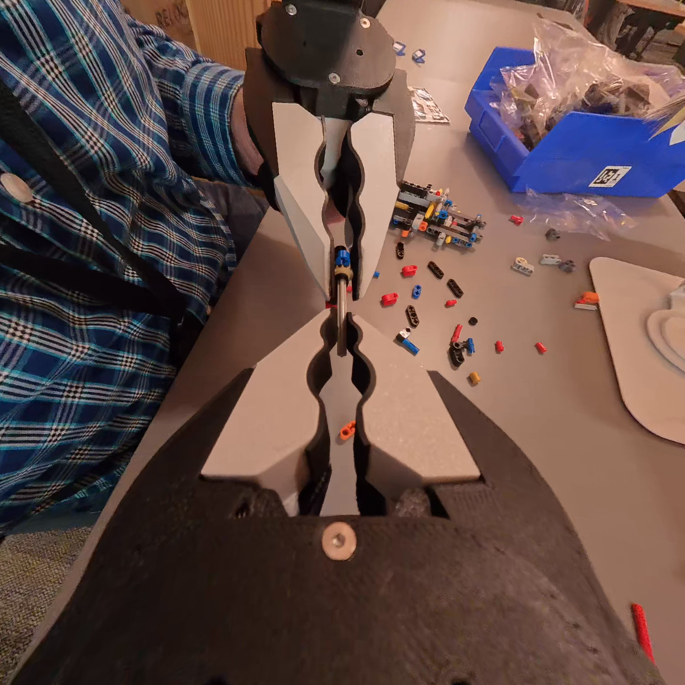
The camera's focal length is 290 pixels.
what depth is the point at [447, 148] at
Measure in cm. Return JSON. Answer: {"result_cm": 46.2}
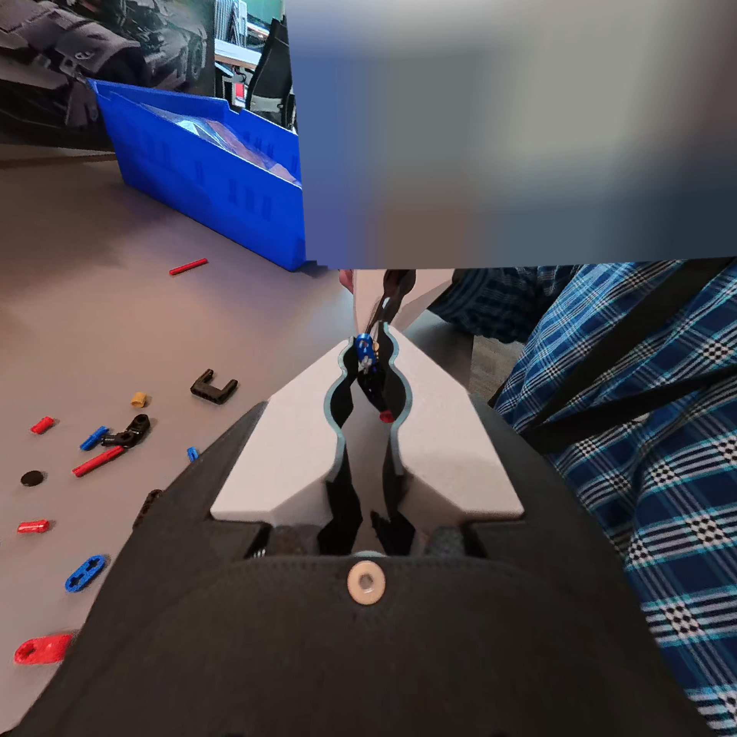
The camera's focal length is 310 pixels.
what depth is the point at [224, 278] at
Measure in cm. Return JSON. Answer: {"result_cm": 34.1}
